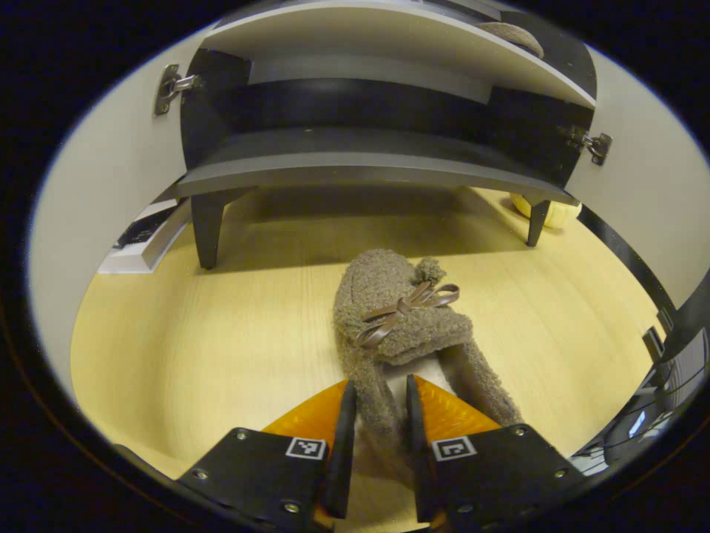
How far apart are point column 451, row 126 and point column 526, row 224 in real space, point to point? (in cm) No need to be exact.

around 26 cm

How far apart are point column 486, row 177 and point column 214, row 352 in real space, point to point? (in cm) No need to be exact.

around 28 cm

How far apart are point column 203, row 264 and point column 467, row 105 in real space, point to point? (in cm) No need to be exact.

around 54 cm

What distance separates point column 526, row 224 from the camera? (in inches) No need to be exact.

around 13 in

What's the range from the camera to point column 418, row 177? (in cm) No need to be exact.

around 16 cm

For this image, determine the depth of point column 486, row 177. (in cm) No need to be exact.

around 17 cm

